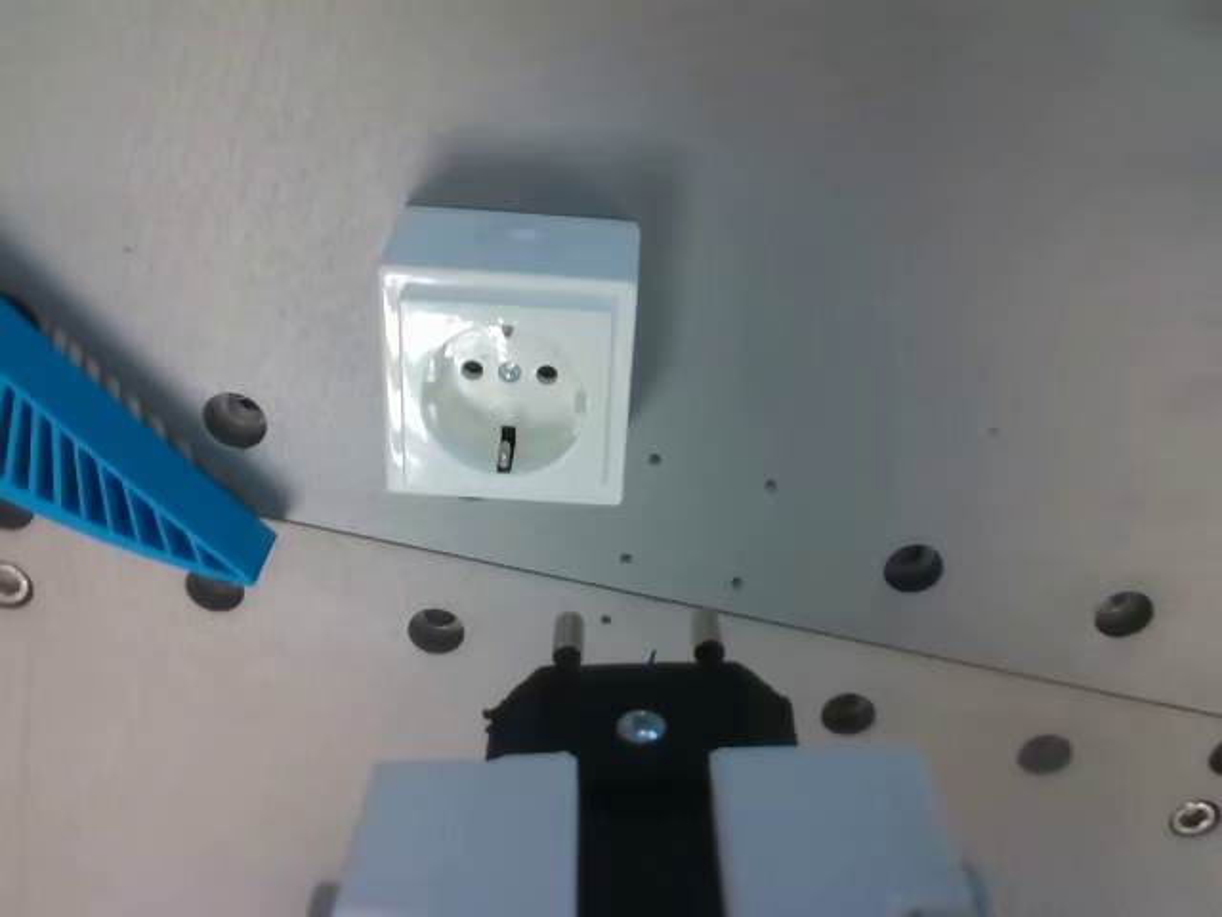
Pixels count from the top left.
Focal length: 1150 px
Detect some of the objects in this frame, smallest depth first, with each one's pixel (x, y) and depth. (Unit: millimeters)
white power socket: [508, 342]; 285 mm
blue plastic part: [73, 455]; 320 mm

